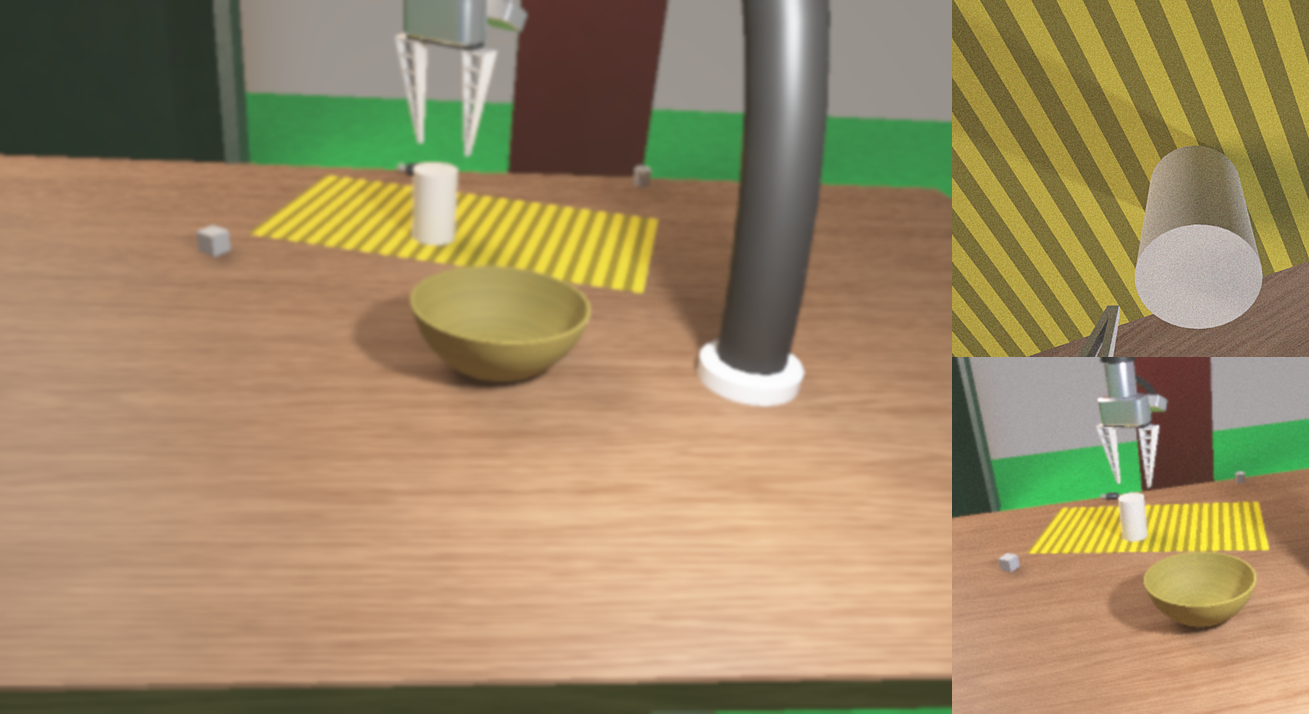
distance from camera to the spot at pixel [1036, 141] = 0.253 m
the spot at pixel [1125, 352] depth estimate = 0.312 m
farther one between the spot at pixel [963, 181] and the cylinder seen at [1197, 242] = The spot at pixel [963, 181]
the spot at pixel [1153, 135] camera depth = 0.243 m
